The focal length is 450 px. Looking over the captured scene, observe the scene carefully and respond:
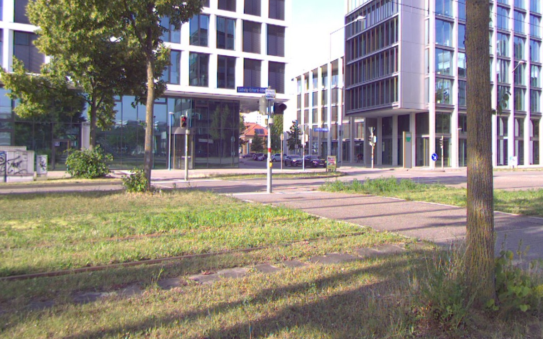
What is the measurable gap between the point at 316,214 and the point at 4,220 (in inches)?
226

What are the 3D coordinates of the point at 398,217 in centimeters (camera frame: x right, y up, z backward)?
(245, -88, -876)

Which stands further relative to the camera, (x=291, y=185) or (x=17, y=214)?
(x=291, y=185)

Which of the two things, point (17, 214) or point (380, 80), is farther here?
point (380, 80)

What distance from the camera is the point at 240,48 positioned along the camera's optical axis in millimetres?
40443

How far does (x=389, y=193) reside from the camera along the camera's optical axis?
13.3 m

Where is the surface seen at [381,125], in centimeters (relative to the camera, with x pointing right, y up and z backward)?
(1716, 665, -7022)

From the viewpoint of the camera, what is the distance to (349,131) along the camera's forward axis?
7328 cm

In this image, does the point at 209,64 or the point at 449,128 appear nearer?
the point at 209,64

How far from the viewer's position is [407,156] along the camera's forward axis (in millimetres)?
52425

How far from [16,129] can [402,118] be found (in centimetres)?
4750

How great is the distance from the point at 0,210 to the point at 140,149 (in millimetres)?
4431

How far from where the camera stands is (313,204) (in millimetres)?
10528

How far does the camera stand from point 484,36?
3673 mm

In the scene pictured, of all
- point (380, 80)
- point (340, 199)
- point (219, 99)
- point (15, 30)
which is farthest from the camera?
point (380, 80)

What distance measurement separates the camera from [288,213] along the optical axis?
8896mm

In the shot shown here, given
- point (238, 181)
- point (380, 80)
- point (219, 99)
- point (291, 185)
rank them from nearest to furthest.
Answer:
point (291, 185) < point (238, 181) < point (219, 99) < point (380, 80)

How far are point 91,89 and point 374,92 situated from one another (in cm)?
4383

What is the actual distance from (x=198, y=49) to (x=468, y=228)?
34.2m

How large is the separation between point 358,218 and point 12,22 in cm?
3225

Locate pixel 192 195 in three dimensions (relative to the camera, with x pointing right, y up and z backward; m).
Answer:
(-2.18, -0.69, -12.37)

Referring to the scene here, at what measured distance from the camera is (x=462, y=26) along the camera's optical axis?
371cm

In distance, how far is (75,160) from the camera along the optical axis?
22.1 m
